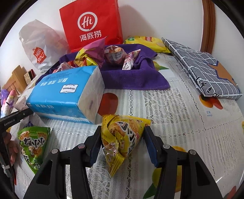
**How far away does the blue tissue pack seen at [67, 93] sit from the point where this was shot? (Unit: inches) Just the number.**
4.1

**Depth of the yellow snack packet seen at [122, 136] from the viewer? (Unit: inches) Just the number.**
3.3

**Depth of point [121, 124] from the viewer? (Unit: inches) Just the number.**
3.5

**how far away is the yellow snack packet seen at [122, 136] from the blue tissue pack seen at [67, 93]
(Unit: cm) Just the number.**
8.5

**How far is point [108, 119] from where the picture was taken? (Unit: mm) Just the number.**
97

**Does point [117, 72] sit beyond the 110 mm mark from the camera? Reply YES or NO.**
YES.

